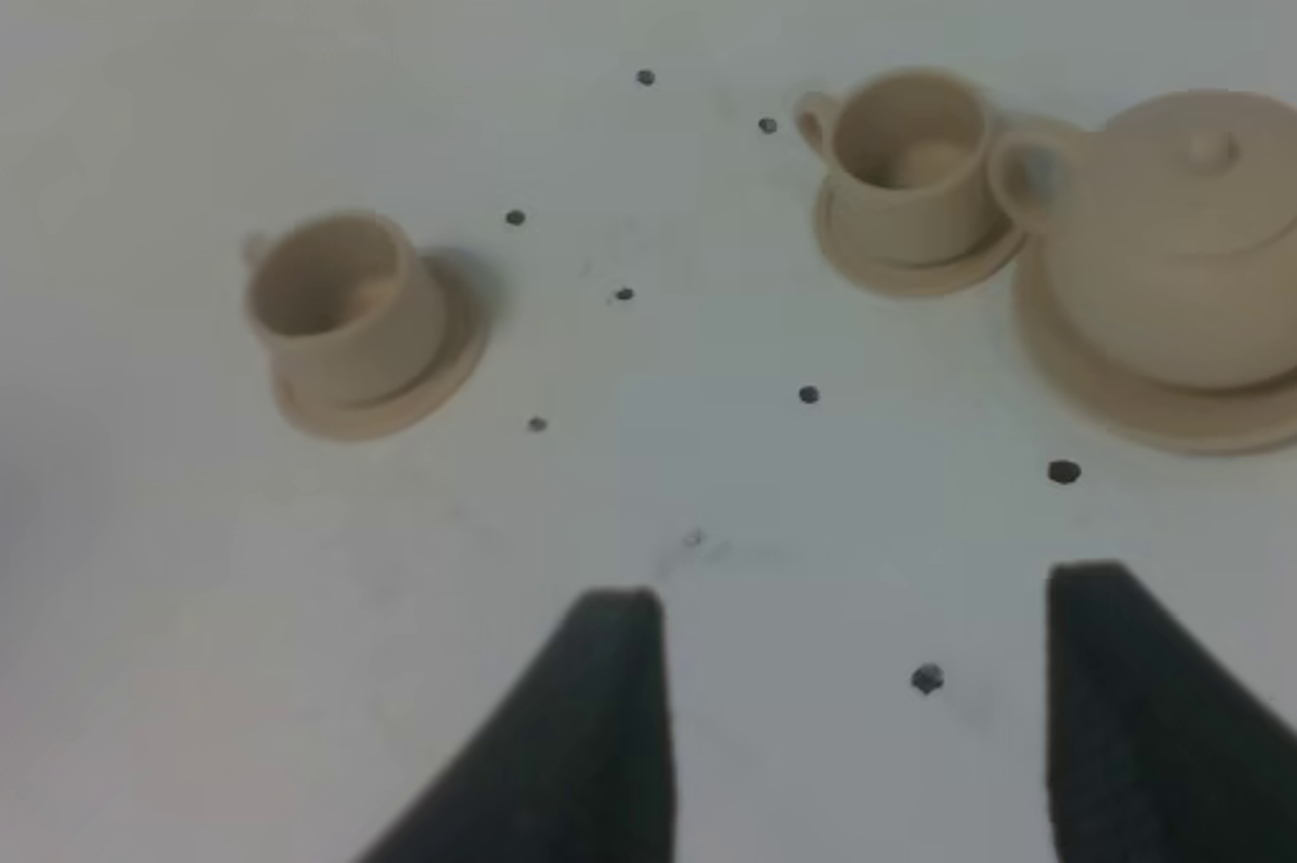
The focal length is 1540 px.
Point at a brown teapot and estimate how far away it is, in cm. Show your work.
Position in the image: (1214, 267)
Edge pixels: (1122, 112), (1294, 367)
Size in the image = √((1294 − 1122)² + (367 − 112)²) = 308 px
True size ≈ 8.4 cm
Distance from the camera = focal length × true size ÷ size in the image = 1540 × 8.4 ÷ 308 = 42.0 cm
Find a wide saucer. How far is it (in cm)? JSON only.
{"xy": [1189, 415], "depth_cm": 43.4}
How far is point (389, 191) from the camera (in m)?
0.567
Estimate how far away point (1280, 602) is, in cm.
40.6
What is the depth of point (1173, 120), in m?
0.424
